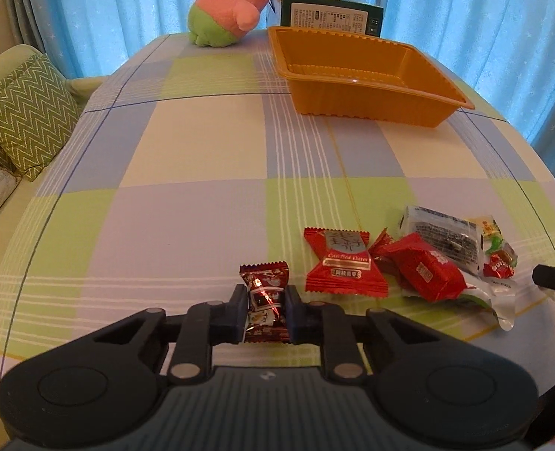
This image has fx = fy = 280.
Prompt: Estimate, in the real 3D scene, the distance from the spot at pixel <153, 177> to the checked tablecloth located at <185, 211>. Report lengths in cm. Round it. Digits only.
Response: 6

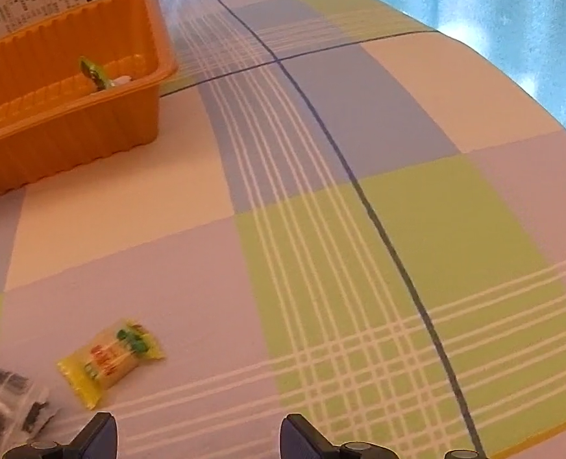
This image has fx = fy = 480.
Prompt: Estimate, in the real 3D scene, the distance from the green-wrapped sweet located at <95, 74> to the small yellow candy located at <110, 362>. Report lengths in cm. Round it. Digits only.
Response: 26

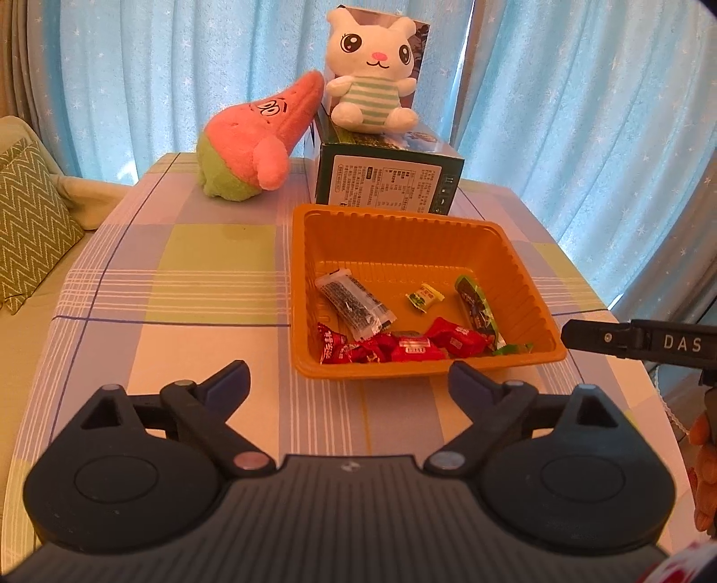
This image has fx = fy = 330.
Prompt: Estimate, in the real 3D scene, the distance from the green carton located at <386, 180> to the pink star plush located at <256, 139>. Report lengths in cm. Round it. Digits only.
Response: 19

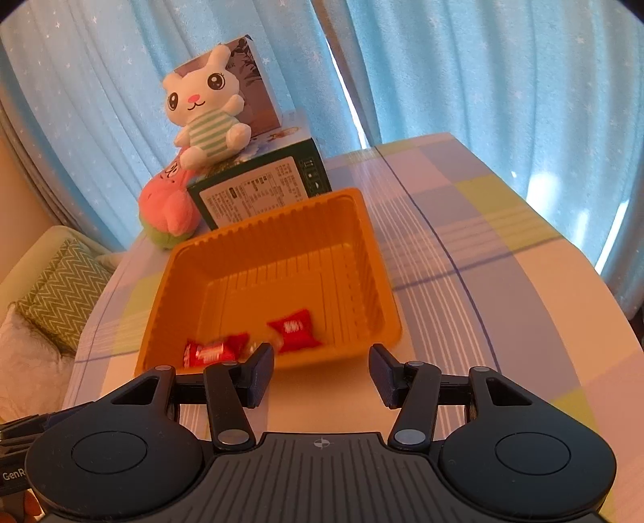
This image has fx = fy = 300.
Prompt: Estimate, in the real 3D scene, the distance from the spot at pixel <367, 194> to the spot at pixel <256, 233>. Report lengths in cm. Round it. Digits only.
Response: 20

